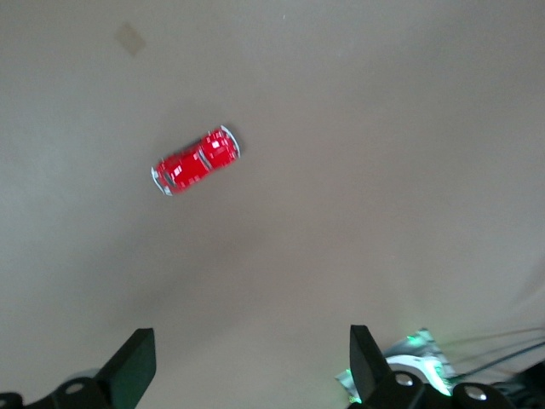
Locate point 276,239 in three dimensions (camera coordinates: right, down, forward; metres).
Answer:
(0.002, 0.047, 0.493)

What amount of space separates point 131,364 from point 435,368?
2.201ft

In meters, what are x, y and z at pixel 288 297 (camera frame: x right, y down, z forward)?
(0.021, 0.146, 0.538)

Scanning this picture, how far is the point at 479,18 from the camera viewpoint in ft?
1.318

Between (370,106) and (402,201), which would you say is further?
(402,201)

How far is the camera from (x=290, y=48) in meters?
0.392

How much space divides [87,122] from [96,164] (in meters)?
0.054

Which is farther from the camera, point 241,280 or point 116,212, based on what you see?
point 241,280

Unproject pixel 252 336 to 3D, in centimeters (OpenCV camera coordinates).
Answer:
(-3.9, 21.8, 56.1)

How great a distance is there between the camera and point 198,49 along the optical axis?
1.253 feet

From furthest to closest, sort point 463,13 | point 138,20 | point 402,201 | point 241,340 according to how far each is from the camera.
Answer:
point 241,340 > point 402,201 > point 463,13 > point 138,20

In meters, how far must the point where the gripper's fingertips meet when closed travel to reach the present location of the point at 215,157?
0.283

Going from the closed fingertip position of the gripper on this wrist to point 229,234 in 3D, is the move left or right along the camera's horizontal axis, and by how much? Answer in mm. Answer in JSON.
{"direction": "left", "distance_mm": 56}

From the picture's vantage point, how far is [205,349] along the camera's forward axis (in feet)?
1.843

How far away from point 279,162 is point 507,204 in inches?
14.61

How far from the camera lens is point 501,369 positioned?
67.5 centimetres

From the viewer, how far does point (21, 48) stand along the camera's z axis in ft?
1.186

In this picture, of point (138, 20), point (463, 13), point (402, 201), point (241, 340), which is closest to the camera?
point (138, 20)

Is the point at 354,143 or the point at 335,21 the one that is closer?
the point at 335,21

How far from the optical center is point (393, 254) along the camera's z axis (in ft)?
1.730

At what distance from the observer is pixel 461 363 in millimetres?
654

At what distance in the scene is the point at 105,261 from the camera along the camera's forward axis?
0.475 m

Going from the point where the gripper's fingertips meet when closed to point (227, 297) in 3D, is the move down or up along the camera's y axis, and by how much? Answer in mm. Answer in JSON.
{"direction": "down", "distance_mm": 80}

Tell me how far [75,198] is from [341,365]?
0.529 metres

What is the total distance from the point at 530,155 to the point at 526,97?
89 mm

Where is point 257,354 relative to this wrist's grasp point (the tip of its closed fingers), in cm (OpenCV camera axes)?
(-2.1, 19.6, 41.5)

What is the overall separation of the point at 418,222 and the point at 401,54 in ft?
0.803
